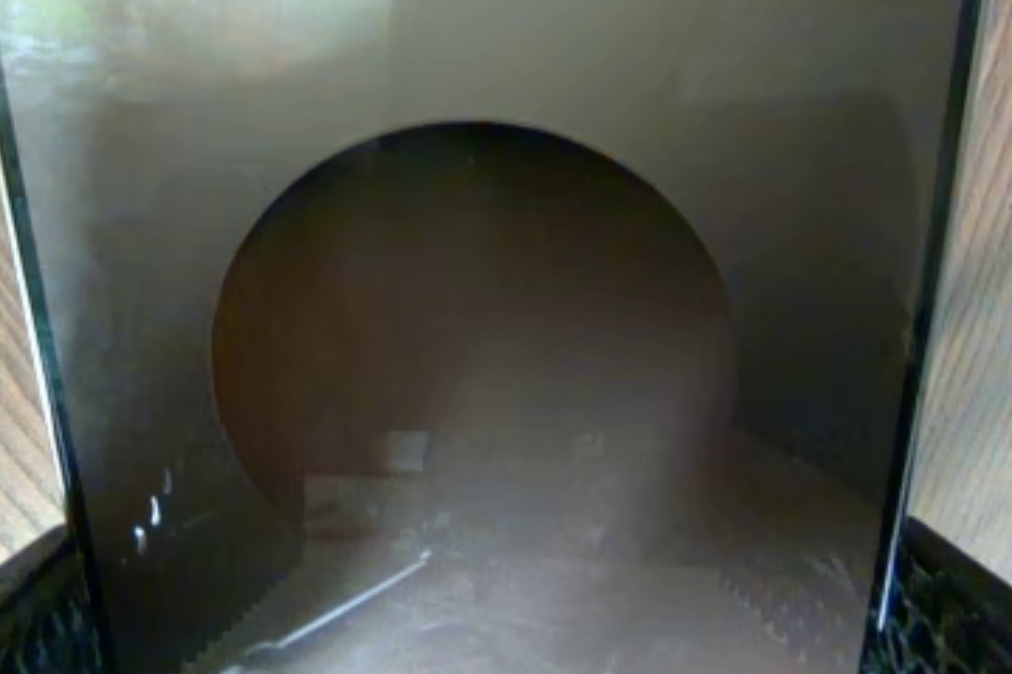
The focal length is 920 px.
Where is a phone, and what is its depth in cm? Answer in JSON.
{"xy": [477, 29], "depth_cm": 7.1}
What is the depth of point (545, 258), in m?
0.08
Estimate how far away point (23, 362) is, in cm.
18.3
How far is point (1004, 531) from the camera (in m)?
0.43
